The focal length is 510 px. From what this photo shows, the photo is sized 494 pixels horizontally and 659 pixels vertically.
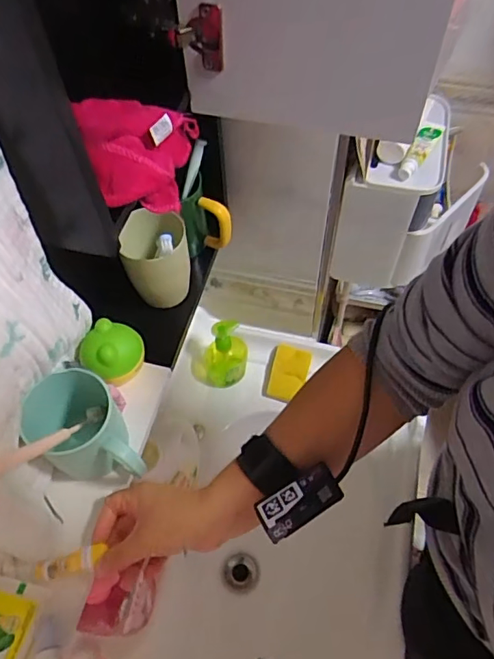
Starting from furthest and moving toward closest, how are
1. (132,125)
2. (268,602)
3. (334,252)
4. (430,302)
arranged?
1. (268,602)
2. (334,252)
3. (132,125)
4. (430,302)

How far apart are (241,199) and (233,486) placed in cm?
43.3

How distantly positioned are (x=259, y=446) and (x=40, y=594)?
0.24 meters

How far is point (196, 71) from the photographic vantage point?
0.51m

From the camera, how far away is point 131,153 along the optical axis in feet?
1.40

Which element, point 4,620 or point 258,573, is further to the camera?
point 258,573

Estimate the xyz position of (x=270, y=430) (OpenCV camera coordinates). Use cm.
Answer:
(2.1, 9.2, 46.7)

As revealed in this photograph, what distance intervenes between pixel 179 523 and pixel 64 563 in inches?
4.84

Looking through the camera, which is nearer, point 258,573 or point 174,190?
point 174,190

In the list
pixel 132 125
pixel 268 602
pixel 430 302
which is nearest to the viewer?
pixel 430 302

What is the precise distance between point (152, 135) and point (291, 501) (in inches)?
12.80

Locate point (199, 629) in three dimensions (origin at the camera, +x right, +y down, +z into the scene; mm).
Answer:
(-78, 495, 847)

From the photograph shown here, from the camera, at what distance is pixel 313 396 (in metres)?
0.47

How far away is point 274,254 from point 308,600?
0.59 m

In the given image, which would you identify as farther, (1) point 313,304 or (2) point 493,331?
(1) point 313,304

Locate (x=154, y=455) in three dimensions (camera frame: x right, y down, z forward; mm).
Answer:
(-135, 184, 747)

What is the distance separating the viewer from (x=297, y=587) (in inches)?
35.05

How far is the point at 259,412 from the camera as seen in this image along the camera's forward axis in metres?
0.97

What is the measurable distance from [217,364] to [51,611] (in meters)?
0.56

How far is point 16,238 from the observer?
1.267 ft

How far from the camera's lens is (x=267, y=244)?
0.80 metres

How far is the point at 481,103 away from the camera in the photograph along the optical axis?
113.8cm

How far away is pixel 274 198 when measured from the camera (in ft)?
2.35
